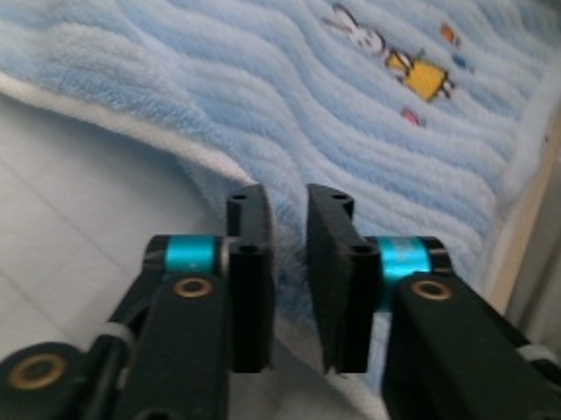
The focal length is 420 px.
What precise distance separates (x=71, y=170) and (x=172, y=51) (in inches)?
2.03

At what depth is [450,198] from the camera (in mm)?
140

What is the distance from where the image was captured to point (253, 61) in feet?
0.472

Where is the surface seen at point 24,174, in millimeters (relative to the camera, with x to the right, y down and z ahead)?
(-68, -9, 107)

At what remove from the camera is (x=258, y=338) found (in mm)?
78

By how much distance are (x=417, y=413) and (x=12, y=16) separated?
14.8 cm

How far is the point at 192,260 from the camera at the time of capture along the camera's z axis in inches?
3.05

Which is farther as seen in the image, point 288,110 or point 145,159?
point 288,110

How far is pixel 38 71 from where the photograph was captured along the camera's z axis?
0.387 feet

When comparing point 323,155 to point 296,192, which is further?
point 323,155

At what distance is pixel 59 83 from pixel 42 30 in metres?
0.020

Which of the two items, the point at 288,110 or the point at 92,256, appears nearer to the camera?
the point at 92,256

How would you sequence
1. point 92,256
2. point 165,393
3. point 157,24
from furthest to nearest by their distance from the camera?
point 157,24
point 92,256
point 165,393

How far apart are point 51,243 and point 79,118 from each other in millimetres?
34

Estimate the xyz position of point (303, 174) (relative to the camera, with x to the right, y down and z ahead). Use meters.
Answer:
(0.007, -0.011, 0.128)

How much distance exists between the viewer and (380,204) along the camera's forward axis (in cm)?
13.4

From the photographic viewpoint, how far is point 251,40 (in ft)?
0.495

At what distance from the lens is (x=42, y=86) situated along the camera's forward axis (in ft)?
0.381

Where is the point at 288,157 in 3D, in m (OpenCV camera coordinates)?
(0.002, -0.016, 0.126)

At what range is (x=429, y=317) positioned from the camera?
6.4cm

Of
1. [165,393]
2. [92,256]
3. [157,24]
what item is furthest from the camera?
[157,24]
